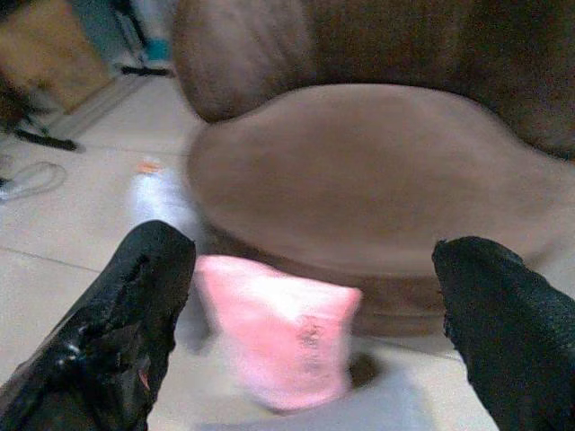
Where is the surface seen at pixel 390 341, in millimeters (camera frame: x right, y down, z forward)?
(231, 285, 807)

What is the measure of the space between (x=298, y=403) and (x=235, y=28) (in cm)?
73.1

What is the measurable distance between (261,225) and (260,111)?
1.122 ft

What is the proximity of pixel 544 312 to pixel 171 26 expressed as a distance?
824mm

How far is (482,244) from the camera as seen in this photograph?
92 mm

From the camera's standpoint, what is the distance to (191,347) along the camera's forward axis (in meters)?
0.823

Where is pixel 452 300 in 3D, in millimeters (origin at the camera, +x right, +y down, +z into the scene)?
(44, 23, 97)

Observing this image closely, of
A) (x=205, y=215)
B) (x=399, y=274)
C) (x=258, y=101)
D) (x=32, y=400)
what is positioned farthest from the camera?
(x=258, y=101)

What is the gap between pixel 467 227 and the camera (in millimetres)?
534

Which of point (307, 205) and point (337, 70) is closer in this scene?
point (307, 205)

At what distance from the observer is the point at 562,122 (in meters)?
0.582

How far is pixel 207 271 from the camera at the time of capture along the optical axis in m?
0.597

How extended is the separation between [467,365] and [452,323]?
1.2cm

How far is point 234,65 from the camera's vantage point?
0.780 m

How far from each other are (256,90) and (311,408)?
65.9 cm

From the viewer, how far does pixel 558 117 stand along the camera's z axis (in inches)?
23.04

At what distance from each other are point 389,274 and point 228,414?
1.560ft

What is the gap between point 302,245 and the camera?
57.1cm

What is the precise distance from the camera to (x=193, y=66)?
2.439ft

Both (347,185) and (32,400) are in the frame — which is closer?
(32,400)

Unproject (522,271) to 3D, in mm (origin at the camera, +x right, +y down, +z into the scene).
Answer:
(50, 13, 78)

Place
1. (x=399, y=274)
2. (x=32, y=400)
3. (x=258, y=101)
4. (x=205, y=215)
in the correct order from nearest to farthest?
1. (x=32, y=400)
2. (x=399, y=274)
3. (x=205, y=215)
4. (x=258, y=101)

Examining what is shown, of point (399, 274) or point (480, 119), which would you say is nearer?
point (399, 274)
